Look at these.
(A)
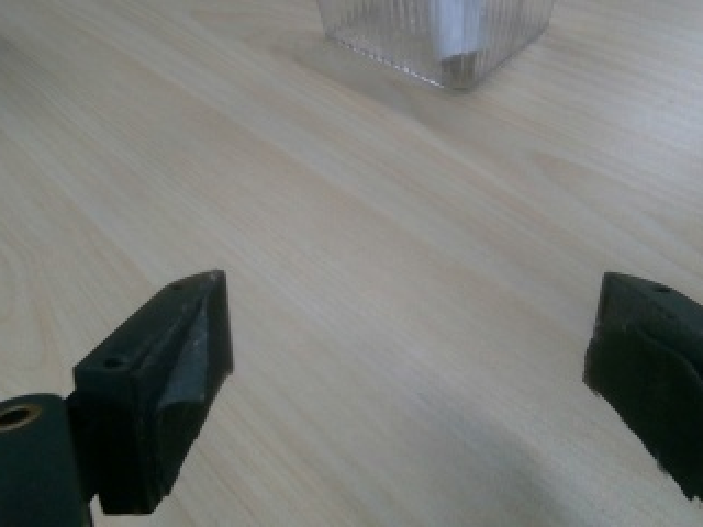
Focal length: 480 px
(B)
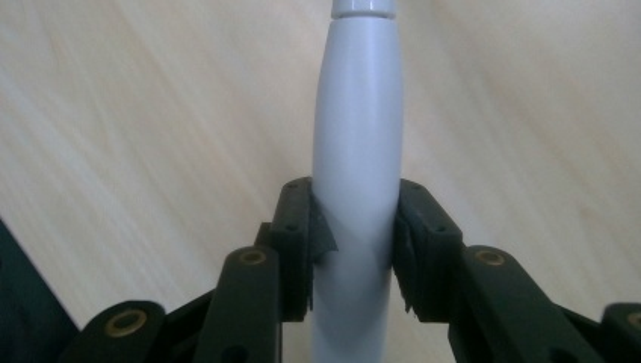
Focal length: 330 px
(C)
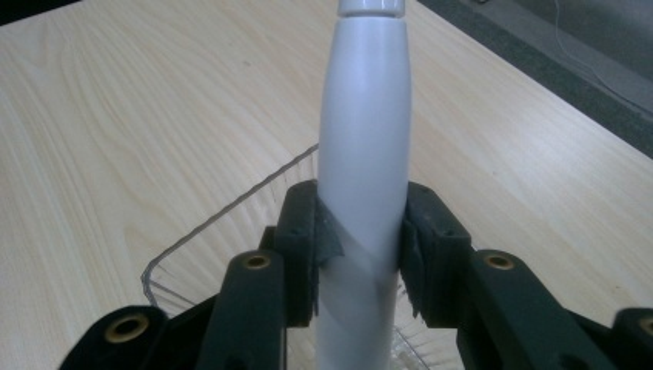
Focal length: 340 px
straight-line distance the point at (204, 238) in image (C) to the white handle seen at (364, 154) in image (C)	17.1 centimetres
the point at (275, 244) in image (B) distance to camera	7.3 centimetres
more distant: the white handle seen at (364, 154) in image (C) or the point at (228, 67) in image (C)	the point at (228, 67) in image (C)
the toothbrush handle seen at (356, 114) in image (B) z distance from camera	8.2 centimetres
